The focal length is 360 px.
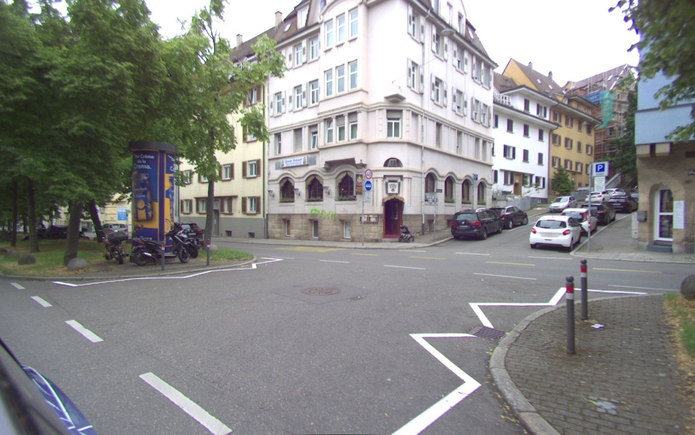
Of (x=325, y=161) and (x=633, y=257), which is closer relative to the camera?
(x=633, y=257)

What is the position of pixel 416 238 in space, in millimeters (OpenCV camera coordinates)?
(4765, 1383, 23161)

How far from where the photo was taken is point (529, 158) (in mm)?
46079

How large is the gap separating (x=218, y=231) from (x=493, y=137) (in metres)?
31.3

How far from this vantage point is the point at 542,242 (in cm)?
1620

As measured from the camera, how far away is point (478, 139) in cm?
3056

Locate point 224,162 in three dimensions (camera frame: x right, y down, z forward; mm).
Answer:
(-10598, -4666, 32581)

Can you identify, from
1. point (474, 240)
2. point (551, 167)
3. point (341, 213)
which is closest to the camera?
point (474, 240)

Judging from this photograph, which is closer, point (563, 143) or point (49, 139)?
point (49, 139)

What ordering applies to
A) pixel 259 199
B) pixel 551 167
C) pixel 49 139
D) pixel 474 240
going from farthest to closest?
1. pixel 551 167
2. pixel 259 199
3. pixel 474 240
4. pixel 49 139

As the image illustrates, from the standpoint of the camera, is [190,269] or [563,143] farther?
[563,143]

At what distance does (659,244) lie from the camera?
14.0 metres

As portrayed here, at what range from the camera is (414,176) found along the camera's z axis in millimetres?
23108

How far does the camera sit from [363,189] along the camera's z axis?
20.7 metres

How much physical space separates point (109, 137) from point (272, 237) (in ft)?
56.5

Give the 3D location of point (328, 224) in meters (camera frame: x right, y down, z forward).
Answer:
(-0.92, 0.54, 24.17)

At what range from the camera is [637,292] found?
731 cm

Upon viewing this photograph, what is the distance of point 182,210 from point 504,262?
33.2m

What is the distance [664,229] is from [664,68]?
668 inches

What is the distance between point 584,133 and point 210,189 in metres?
56.9

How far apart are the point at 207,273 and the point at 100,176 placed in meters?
4.27

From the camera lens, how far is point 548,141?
4970cm

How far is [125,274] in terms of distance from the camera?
11233 millimetres
